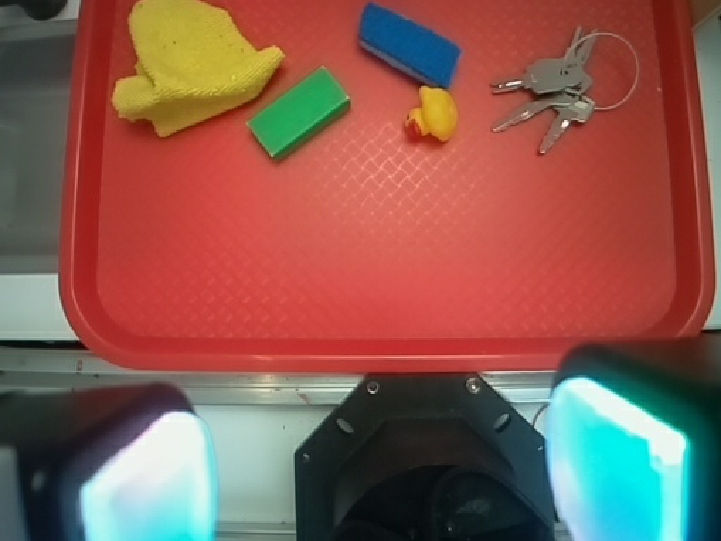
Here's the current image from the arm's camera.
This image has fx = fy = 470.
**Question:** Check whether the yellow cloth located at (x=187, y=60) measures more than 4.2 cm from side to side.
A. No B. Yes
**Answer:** B

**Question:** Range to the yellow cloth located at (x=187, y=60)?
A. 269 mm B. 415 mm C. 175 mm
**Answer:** A

